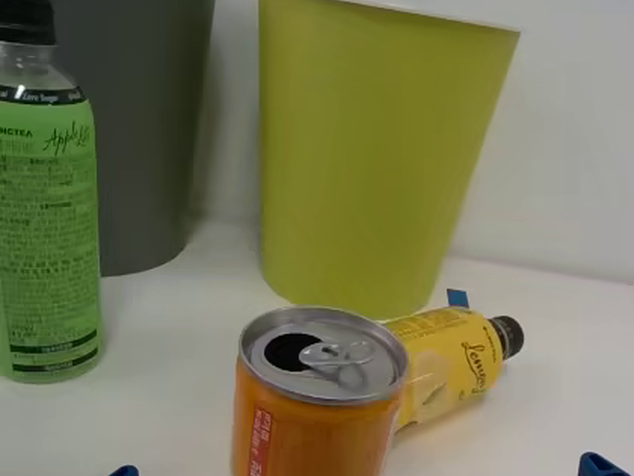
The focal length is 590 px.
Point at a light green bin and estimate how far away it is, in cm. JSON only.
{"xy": [376, 154], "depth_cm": 40.6}
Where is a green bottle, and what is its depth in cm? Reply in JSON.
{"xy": [46, 200], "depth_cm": 29.8}
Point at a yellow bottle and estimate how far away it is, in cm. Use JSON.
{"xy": [438, 372], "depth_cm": 33.8}
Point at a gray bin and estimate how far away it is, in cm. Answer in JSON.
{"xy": [127, 109], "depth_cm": 41.7}
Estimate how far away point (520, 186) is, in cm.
60.3
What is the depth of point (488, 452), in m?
0.360
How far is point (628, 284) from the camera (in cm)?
64.9
